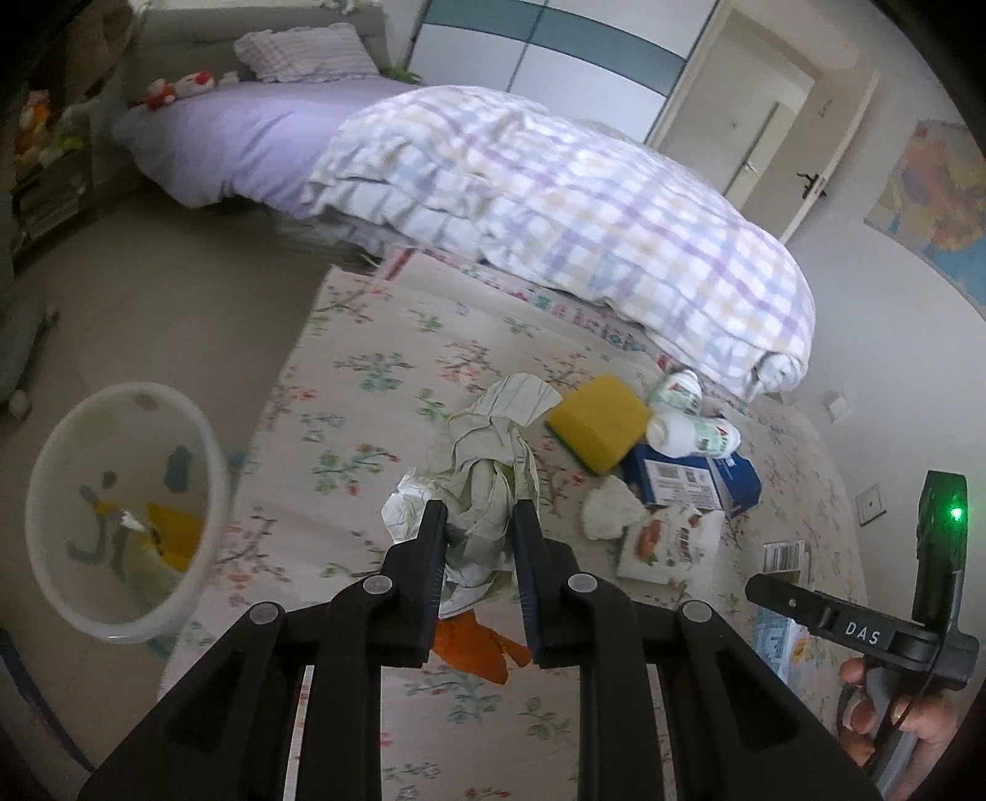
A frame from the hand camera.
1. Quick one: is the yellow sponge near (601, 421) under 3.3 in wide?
Yes.
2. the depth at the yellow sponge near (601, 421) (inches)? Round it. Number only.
10
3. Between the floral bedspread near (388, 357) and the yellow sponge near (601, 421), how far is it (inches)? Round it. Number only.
6
